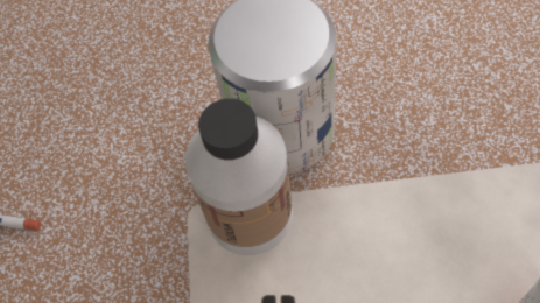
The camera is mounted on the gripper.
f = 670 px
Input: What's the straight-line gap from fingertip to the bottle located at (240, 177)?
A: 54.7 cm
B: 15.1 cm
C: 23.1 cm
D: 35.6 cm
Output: C
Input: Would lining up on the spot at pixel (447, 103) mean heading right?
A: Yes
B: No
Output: A
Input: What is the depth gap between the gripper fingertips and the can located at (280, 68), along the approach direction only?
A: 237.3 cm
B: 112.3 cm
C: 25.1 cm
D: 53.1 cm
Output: C
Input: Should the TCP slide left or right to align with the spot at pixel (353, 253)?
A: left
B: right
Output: B
